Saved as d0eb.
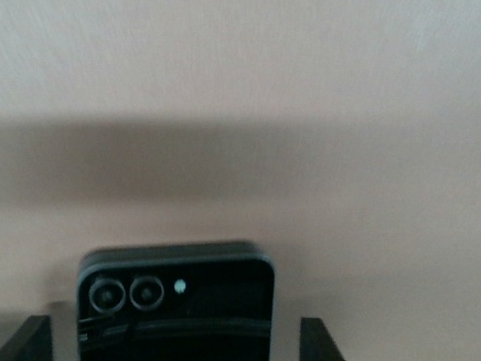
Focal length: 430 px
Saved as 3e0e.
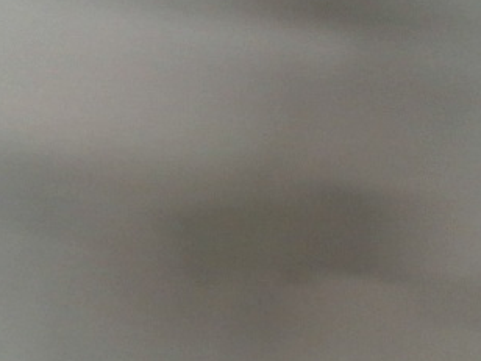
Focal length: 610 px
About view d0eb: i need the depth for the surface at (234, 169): 6.4 in
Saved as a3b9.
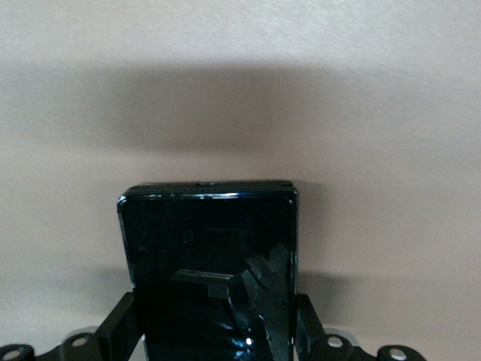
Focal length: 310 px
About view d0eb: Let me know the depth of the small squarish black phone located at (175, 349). 6.1 in
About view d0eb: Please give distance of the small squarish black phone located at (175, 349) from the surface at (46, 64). 4.3 in
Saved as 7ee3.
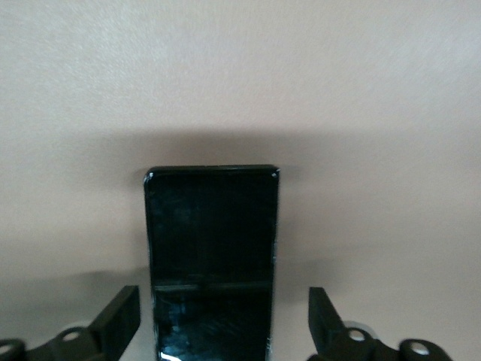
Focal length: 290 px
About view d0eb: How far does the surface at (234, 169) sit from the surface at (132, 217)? 1.7 in
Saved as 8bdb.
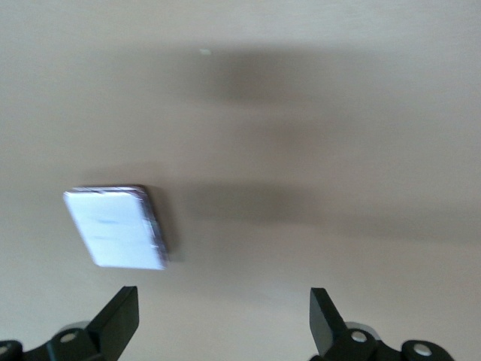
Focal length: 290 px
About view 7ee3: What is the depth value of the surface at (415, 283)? 8.4 in
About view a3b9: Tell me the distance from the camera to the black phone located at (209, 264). 4.9 in
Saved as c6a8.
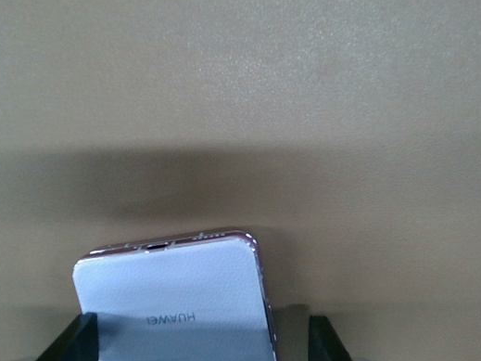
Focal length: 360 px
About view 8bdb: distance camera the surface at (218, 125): 8.5 in
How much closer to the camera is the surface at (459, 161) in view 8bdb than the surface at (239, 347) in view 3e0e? 2.6 in
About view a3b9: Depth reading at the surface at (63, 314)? 6.3 in
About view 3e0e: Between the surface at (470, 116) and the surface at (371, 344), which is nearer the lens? The surface at (470, 116)
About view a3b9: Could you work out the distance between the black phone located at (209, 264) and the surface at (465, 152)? 4.2 in
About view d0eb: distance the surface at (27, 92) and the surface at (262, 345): 4.9 in
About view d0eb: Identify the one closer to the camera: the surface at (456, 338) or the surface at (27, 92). The surface at (27, 92)
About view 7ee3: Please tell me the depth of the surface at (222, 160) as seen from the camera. 6.3 in
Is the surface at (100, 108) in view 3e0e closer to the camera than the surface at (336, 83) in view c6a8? No
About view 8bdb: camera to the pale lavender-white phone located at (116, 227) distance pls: 10.3 in
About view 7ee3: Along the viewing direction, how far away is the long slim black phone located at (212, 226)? 5.8 in
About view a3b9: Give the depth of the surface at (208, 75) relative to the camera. 4.5 in
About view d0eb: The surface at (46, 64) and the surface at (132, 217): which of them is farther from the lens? The surface at (132, 217)
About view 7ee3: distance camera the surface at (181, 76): 5.8 in
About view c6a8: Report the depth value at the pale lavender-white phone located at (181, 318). 5.4 in
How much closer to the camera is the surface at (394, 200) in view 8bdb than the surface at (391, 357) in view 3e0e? 1.3 in
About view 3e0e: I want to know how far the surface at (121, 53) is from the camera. 8.4 in
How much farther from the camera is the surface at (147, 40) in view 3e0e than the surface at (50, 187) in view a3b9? 2.9 in
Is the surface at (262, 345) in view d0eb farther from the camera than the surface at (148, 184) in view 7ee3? Yes
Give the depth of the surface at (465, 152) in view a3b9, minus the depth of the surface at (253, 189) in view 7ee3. -1.1 in
